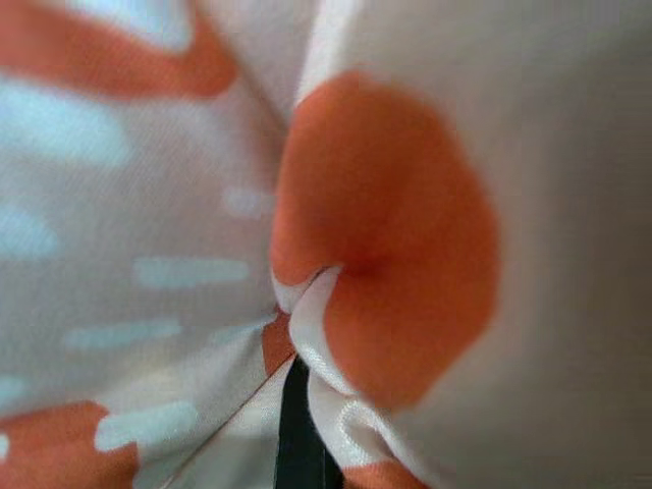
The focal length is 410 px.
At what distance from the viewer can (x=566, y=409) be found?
6.7 centimetres

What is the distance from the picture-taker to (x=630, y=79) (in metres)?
0.062

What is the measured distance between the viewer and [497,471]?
68 mm

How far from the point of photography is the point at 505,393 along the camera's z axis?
0.226 feet

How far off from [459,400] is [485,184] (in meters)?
0.037

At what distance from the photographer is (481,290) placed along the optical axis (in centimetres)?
7.2

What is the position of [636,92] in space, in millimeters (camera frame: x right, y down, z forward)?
(46, -22, 62)

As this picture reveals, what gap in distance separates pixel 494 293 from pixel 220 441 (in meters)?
0.064

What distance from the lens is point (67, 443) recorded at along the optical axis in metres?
0.074

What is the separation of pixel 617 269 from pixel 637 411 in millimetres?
22

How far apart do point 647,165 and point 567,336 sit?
29 mm

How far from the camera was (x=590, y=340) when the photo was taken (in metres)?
0.066

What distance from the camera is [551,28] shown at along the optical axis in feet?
0.213

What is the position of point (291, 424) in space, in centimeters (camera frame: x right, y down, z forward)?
(-0.6, 3.1, 6.9)

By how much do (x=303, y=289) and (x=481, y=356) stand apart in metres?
0.033

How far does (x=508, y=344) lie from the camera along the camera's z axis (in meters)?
0.069

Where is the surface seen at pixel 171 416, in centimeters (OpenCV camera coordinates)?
(-3.0, 3.4, 8.0)
